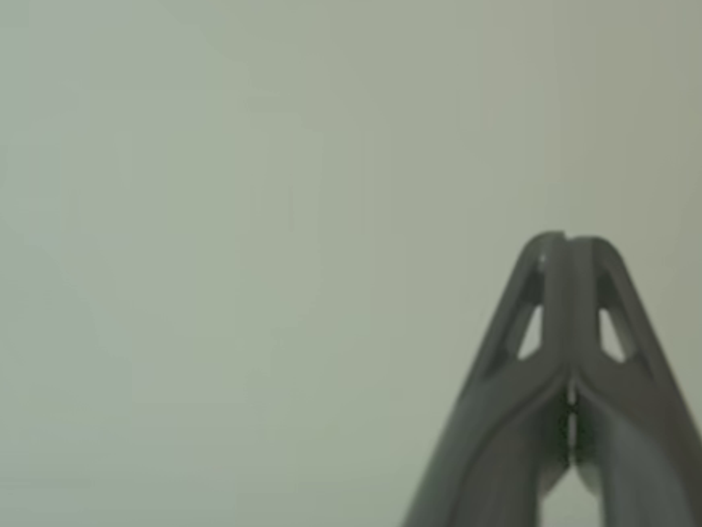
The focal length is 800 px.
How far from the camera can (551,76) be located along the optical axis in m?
0.628

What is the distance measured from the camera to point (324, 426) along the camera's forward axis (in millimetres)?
855

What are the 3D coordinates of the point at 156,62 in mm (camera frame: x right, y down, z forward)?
(-149, -159, 658)

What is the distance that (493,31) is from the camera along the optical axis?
614mm

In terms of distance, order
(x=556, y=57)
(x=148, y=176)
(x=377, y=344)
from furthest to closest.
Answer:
(x=377, y=344)
(x=148, y=176)
(x=556, y=57)

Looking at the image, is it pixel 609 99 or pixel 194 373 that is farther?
pixel 194 373

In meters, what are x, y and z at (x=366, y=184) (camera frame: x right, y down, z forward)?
(0.014, -0.068, 0.701)

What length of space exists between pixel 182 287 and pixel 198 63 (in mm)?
216

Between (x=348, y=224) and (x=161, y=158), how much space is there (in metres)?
0.163

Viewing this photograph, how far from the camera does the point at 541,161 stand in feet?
2.200

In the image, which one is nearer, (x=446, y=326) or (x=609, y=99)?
(x=609, y=99)

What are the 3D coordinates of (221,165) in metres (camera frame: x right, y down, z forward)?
(-0.105, -0.083, 0.702)

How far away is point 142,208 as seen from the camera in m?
0.729

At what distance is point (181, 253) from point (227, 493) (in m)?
0.304

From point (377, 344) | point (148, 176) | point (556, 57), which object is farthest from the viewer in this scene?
point (377, 344)

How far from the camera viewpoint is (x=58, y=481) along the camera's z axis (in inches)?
36.39

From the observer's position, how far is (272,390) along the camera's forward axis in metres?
0.832

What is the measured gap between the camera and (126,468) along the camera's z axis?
0.907m

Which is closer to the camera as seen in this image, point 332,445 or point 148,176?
point 148,176

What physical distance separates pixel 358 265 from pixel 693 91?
1.111 feet

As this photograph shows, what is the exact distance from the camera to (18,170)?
2.356 ft

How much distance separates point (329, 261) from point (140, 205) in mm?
165

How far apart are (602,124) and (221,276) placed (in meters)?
0.369
